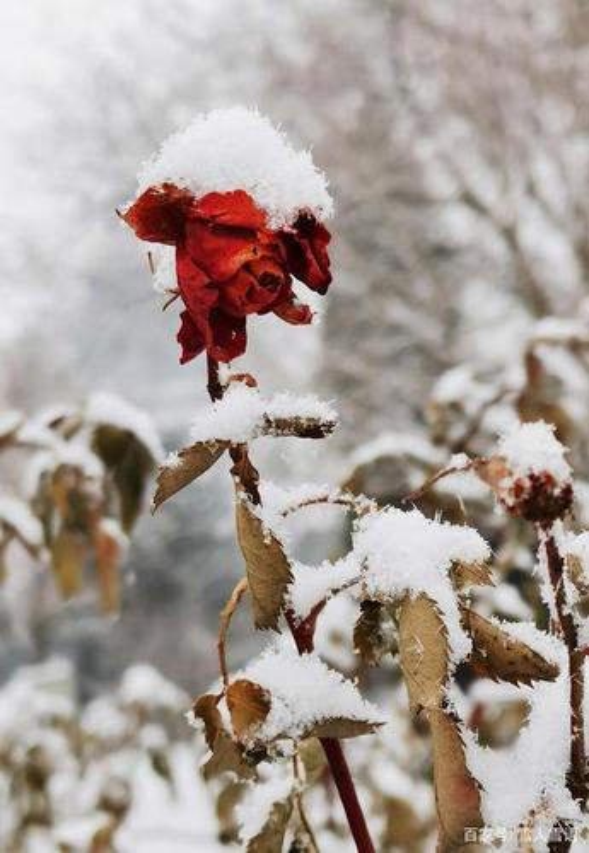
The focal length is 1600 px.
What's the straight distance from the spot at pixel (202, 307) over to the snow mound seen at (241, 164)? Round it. roughly 6 cm
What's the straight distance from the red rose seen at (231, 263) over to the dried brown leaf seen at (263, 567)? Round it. roughly 10 cm
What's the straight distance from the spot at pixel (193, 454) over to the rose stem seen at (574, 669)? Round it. roughly 15 cm
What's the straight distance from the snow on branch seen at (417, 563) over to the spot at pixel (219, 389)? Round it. roughly 9 cm
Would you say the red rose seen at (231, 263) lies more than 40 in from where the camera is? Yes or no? no
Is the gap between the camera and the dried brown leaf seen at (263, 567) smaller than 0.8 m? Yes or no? yes
